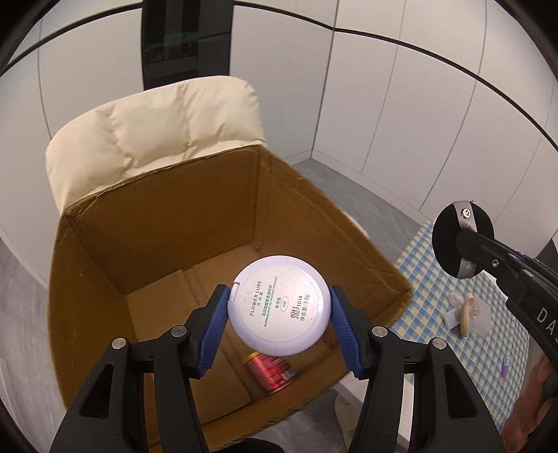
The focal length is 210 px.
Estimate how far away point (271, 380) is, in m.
0.23
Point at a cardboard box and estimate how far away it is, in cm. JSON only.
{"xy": [144, 250], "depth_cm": 28.8}
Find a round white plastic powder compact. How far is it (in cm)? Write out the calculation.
Location: (279, 301)
Edges: (231, 289), (328, 322)
Apparent span = sqrt((328 - 231)^2 + (322 - 289)^2) = 102 px
Actual span ≈ 5.5 cm
Distance = focal length * actual span / apparent span = 210 * 5.5 / 102 = 11.3 cm
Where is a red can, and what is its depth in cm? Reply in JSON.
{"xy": [274, 373], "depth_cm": 23.3}
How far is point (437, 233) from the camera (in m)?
0.13
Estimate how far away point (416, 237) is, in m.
0.45
